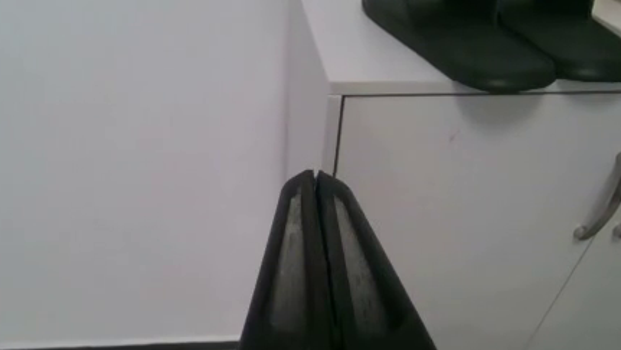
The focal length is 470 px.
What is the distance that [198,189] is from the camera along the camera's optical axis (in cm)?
73.0

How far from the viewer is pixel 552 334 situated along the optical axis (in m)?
0.56

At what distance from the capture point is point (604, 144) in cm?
40.1

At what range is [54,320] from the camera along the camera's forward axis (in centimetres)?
86.8

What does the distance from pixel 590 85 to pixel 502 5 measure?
12.1 centimetres

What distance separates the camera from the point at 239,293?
883 mm

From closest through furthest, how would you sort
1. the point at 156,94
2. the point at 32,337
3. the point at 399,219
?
1. the point at 399,219
2. the point at 156,94
3. the point at 32,337

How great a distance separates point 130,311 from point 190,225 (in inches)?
10.34

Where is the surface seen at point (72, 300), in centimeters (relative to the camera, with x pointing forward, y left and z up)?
(84.2, 45.2, -23.7)

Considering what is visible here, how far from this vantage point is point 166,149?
681mm

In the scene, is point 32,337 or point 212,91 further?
point 32,337

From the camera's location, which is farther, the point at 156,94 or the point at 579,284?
the point at 156,94

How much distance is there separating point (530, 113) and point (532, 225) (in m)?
0.13

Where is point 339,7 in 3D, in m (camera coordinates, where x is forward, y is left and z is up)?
(0.464, -0.025, 0.159)

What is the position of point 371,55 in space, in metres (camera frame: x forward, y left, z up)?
(0.370, -0.044, 0.091)

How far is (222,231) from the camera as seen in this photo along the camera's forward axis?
78.7 cm

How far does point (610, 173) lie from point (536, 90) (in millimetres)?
129

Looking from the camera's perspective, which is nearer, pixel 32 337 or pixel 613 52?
pixel 613 52

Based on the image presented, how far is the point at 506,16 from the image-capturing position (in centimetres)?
41.9

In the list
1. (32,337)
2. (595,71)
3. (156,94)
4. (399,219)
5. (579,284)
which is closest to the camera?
(595,71)

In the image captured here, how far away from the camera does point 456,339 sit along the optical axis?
540 mm

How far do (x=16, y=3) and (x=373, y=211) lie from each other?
48.8 cm

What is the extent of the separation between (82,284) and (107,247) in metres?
0.11
